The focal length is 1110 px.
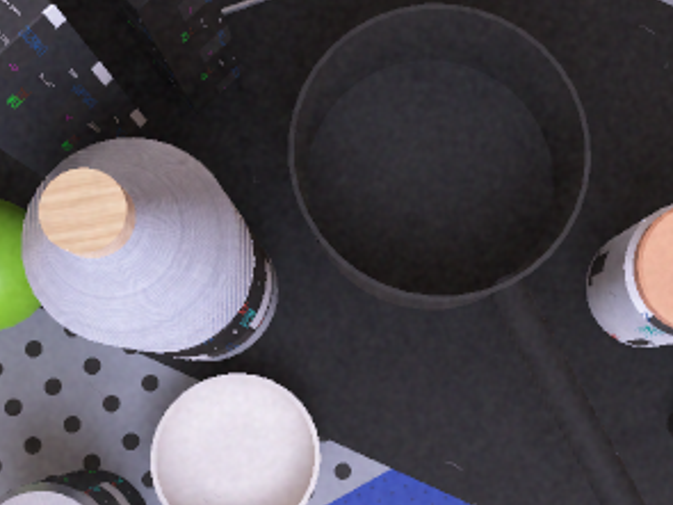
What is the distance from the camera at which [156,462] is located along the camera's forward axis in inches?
26.29

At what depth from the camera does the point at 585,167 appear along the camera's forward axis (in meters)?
0.62

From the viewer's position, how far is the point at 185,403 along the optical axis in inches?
26.69

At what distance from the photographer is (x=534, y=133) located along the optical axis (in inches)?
28.06

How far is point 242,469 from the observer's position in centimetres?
69.1

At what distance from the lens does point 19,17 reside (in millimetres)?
414

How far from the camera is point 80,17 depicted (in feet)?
2.40

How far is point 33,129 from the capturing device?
0.49 metres

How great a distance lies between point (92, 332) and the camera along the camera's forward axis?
46.8 cm
